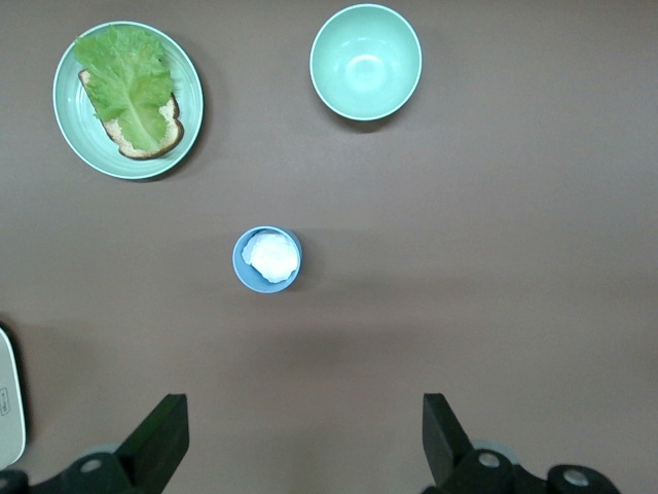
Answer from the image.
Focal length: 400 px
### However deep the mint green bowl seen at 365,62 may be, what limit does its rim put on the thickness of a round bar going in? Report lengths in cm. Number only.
12.7

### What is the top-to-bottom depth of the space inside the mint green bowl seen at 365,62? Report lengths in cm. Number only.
4.0

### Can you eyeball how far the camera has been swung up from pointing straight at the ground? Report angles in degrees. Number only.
7

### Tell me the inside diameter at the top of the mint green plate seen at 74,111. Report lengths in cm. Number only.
18.9

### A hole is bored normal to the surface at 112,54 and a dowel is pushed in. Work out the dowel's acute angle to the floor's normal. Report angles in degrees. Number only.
5

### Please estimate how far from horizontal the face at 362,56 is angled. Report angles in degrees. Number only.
10

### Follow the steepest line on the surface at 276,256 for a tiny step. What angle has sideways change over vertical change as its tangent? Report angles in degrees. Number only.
86

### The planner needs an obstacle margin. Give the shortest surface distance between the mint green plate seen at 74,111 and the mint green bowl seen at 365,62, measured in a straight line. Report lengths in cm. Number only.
14.6

